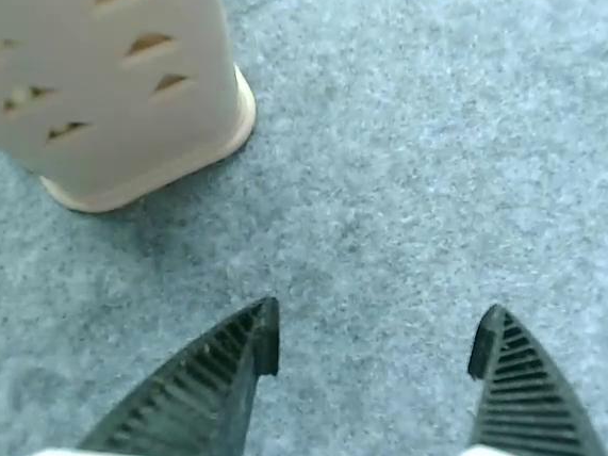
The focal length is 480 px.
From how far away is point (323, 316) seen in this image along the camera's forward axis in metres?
0.149

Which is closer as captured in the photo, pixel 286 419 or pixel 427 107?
pixel 286 419

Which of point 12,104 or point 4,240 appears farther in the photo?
point 4,240

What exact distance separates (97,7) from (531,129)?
0.137m

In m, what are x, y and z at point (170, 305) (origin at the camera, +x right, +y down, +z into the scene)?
(-0.041, 0.024, 0.149)

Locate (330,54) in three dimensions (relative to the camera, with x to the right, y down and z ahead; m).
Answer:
(0.009, -0.061, 0.169)

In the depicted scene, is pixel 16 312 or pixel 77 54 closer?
pixel 77 54

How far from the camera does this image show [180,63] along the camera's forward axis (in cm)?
11.9

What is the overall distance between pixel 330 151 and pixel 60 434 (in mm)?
118

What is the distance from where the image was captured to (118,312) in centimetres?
14.9

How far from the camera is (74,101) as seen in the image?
0.113 metres

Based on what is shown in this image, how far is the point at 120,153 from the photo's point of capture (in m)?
0.140

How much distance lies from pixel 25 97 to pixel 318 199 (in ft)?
0.280

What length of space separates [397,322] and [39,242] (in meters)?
0.115

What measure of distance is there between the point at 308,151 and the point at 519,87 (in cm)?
7.8

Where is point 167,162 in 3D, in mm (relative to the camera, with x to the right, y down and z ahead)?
(-44, -21, 155)

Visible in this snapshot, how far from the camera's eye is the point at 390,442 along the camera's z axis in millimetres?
141

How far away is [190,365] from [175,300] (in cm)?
5.2

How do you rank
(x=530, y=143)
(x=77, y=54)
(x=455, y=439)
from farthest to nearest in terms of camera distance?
1. (x=530, y=143)
2. (x=455, y=439)
3. (x=77, y=54)

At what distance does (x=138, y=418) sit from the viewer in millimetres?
87

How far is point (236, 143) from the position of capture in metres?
0.159

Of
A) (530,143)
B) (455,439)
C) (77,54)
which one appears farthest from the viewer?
(530,143)

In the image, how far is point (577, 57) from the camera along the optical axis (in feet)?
0.558
